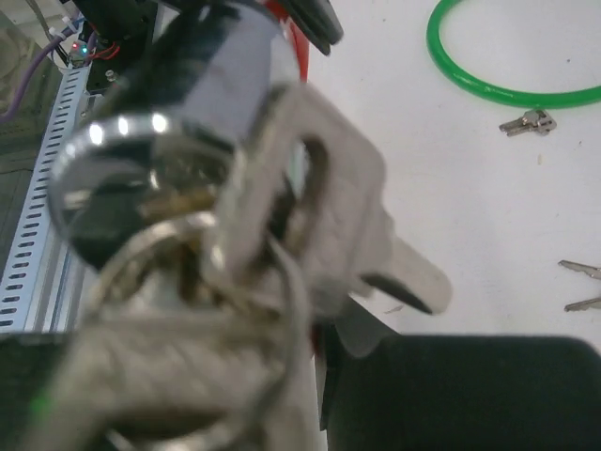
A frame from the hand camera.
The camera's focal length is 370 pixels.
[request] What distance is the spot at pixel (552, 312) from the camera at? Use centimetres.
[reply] 26.1 cm
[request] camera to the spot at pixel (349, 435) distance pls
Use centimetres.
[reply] 6.2 cm
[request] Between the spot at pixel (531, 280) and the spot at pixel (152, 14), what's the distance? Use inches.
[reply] 20.2 in
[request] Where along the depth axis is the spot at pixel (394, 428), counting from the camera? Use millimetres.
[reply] 36 mm
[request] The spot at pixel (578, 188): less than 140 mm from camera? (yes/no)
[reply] no
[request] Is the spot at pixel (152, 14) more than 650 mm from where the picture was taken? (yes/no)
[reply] no
